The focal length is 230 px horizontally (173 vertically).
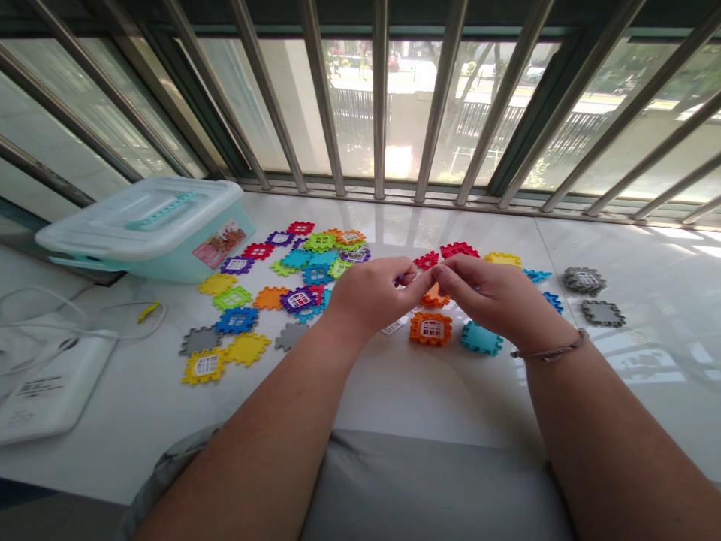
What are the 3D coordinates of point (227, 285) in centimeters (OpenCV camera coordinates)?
(-22.8, 3.4, 42.7)

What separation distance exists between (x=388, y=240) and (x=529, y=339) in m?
0.59

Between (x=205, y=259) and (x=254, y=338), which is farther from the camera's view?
(x=205, y=259)

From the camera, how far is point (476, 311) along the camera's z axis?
0.713ft

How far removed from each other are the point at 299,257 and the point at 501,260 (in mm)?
362

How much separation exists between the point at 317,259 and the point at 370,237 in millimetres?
338

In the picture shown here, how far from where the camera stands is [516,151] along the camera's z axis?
18.41 inches

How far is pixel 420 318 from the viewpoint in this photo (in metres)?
0.32

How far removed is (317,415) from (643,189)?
3.150ft

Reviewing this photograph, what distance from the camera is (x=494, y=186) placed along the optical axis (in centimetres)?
54.2

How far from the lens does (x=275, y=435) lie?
188mm

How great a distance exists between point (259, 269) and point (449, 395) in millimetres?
397

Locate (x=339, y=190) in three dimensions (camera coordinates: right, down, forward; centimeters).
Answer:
(-4.9, -25.8, 58.7)

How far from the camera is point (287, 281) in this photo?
0.42 m

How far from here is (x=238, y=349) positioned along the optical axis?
1.121 ft

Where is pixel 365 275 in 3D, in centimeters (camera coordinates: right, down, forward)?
(0.6, 0.6, 23.9)

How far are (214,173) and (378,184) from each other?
42.9 cm

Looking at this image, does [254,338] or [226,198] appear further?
[226,198]

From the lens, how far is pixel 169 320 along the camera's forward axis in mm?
384

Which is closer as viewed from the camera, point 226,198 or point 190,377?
point 190,377

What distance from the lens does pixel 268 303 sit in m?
0.39
